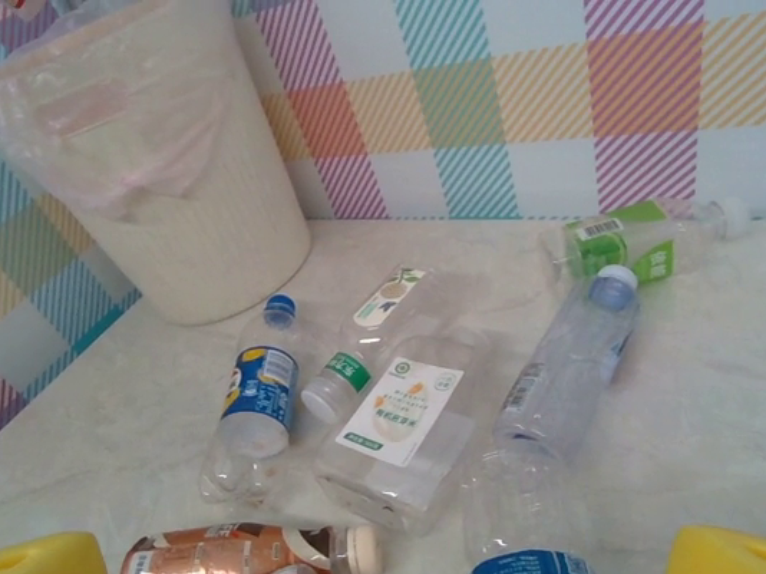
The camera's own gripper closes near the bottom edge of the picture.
Query: i need the depth for the blue-labelled bottle at <256, 422>
(A) 78.0cm (B) 43.8cm (C) 24.5cm (D) 139.2cm
Result: (B)
Query: What lateral correction lines the TCP up with the blue-labelled bottle at <256, 422>?
(A) left 9.5cm (B) right 9.5cm
Result: (A)
